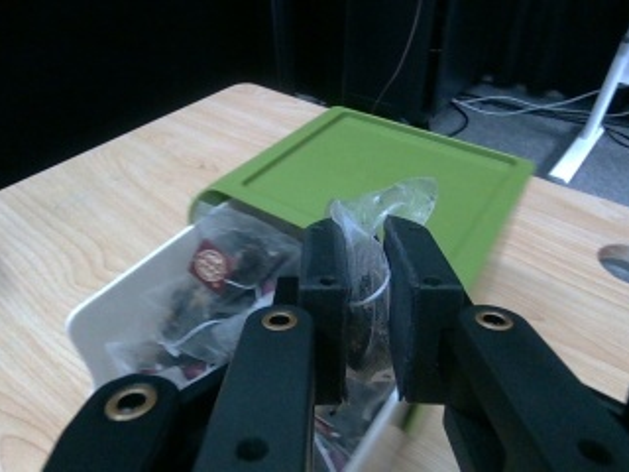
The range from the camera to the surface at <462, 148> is 26 cm.
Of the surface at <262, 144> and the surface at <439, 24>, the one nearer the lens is the surface at <262, 144>.
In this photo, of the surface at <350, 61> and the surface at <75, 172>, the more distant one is the surface at <350, 61>.
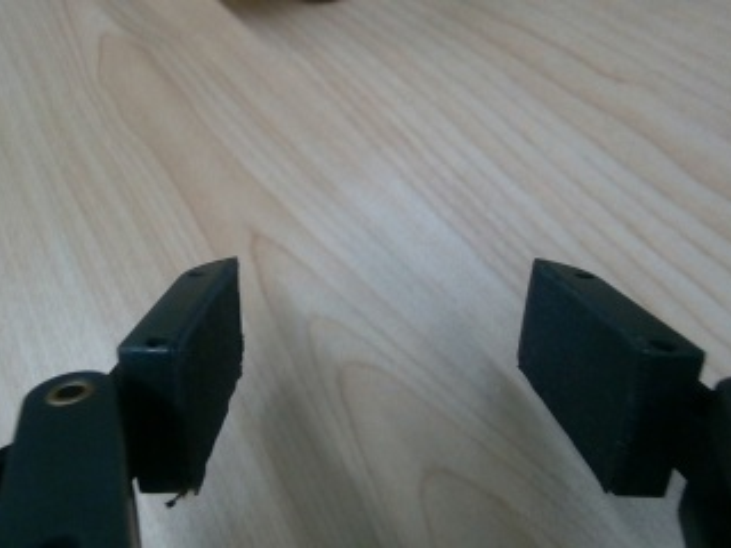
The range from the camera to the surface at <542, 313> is 9 cm.
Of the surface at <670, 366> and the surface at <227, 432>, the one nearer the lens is the surface at <670, 366>.
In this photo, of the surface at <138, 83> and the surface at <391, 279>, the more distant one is the surface at <138, 83>.
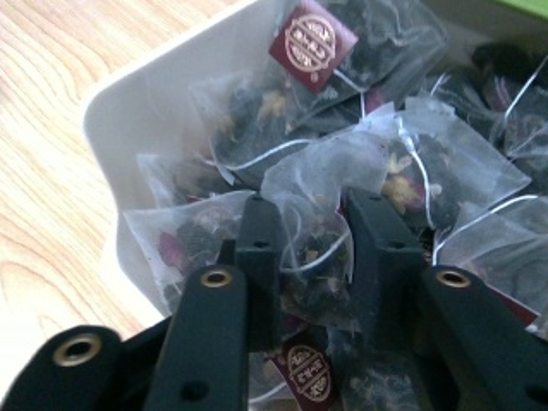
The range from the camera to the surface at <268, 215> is 9 cm.
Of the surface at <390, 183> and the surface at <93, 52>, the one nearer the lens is the surface at <390, 183>.
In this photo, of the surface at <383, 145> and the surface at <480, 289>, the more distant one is the surface at <383, 145>.
